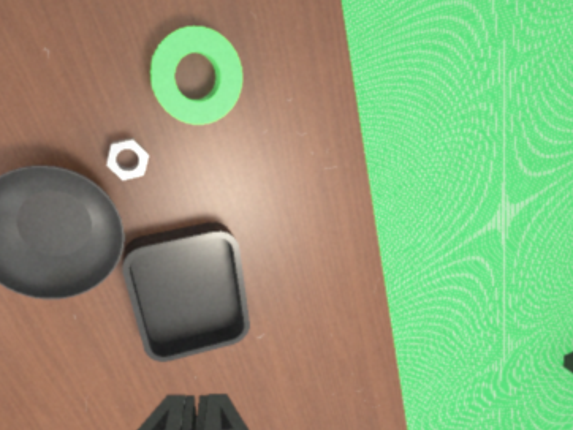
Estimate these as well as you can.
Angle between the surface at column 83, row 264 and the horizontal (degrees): 35
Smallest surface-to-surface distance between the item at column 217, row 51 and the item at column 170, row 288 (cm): 8.2
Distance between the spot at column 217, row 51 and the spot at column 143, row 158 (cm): 9.0
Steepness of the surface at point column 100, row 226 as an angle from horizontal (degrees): 30
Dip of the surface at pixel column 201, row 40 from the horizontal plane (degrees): 0
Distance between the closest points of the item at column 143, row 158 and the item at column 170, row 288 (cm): 5.1
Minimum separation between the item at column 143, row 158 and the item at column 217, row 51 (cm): 3.1
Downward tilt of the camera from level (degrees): 62
